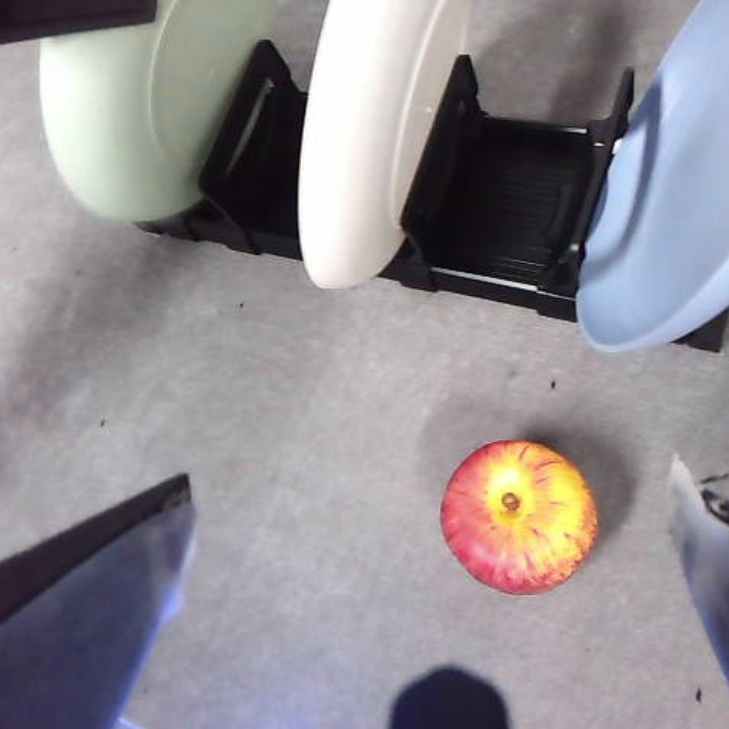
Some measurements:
> What translation, sideways and vertical only, points the jaws at the apple near x=518, y=515?
3.6 cm right and 10.3 cm down
> What's the approach-axis offset to the apple near x=518, y=515 from the fingertips?
14.7 cm
